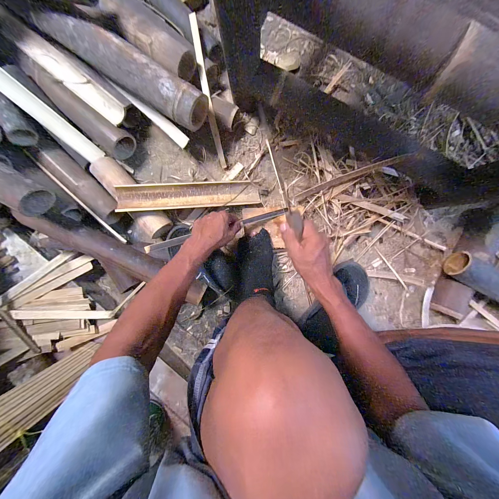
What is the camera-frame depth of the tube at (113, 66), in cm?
47.1
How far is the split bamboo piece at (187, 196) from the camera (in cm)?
56.9
